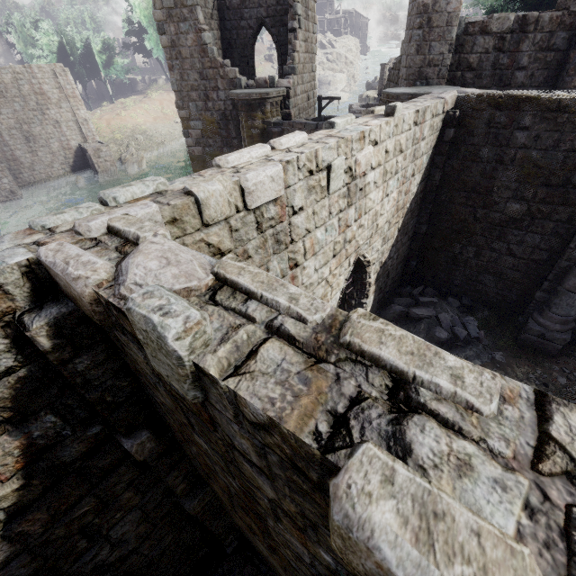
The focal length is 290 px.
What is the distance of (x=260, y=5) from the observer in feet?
51.5

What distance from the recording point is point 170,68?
13.7 metres

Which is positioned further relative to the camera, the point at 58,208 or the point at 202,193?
the point at 58,208

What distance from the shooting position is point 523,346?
29.6 feet

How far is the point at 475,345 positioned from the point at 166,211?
981 centimetres

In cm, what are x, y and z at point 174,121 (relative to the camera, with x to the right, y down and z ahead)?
(-1734, -2530, 4388)

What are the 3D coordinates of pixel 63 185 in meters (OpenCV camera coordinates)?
(-23.83, -10.84, 30.56)

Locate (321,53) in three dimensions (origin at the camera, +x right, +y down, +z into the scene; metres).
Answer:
(8.03, -55.76, 68.50)

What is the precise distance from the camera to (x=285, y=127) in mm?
12508

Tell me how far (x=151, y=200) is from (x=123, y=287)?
1602 mm

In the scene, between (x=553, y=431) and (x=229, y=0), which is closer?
(x=553, y=431)

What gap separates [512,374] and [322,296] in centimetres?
675

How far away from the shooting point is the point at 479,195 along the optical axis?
8453 mm

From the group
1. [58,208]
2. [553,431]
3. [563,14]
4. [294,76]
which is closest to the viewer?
[553,431]

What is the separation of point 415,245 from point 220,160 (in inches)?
336

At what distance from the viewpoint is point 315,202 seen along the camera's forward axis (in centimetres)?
433

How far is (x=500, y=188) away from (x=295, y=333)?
940 centimetres

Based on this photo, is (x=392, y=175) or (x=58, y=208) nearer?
(x=392, y=175)

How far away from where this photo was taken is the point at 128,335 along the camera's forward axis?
5.58 ft

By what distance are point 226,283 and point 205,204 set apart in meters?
1.55

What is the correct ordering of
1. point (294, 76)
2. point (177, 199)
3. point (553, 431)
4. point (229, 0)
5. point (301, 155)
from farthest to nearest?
point (229, 0) → point (294, 76) → point (301, 155) → point (177, 199) → point (553, 431)

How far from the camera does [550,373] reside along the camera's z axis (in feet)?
27.0

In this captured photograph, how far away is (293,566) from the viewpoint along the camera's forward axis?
2.54 meters
